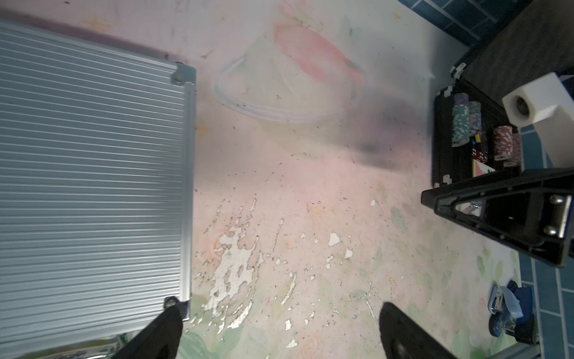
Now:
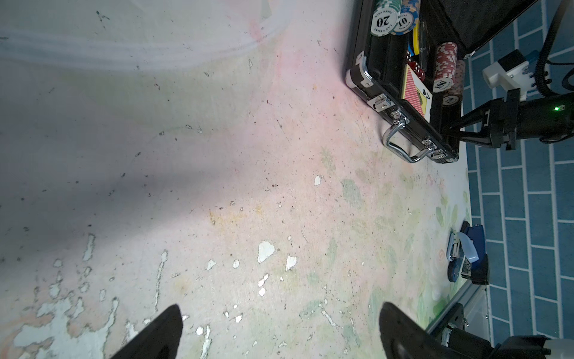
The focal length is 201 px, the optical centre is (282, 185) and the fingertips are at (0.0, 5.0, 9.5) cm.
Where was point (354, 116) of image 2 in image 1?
[404, 164]
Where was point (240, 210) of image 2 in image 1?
[323, 208]
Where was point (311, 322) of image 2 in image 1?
[356, 305]
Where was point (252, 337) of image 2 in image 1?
[318, 295]
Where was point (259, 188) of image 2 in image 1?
[335, 197]
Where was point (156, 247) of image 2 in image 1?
[279, 215]
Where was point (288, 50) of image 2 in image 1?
[364, 117]
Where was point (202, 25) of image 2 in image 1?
[319, 102]
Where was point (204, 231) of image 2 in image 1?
[302, 214]
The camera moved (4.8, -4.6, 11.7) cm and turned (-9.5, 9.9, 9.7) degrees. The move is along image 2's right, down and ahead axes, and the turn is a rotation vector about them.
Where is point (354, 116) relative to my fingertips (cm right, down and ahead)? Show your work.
In image 1: (404, 164)
Lens distortion: small
Corrected for the turn = (404, 164) rotated by (9.5, -9.9, -9.7) degrees = (357, 116)
Disparity in x = 357 − 354 = 3 px, too small to triangulate
Estimated depth ≈ 27.9 cm
Right of the camera ≈ 10.0 cm
Down from the camera ≈ -9.0 cm
Offset = (right, down, depth) − fingertips = (10.0, -9.0, 27.9) − (0.0, 5.0, 9.5) = (10.0, -14.0, 18.4) cm
Would the fingertips close on that exact spot? no
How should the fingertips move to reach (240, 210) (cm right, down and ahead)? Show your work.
In image 1: (323, 208)
Lens distortion: small
Corrected for the turn = (323, 208) rotated by (9.5, -9.9, -9.7) degrees = (288, 170)
Disparity in x = 288 − 240 = 48 px
Pixels from centre = 288 − 282 = 6 px
Depth = (focal length × move right − pixels from centre × move ahead) ÷ disparity = (201 × 4.8 − 6 × 11.7) ÷ 48 = (964.8 − 70.2) ÷ 48 = 894.6 ÷ 48 = 18.6 cm
Right of the camera = (x − centre x) × depth ÷ focal length = (240 − 282) × 18.6 ÷ 201 = -3.9 cm
Down from the camera = (y − centre y) × depth ÷ focal length = (210 − 185) × 18.6 ÷ 201 = 2.3 cm
Offset = (right, down, depth) − fingertips = (-3.9, 2.3, 18.6) − (0.0, 5.0, 9.5) = (-3.9, -2.7, 9.1) cm
Would the fingertips close on that exact spot? no
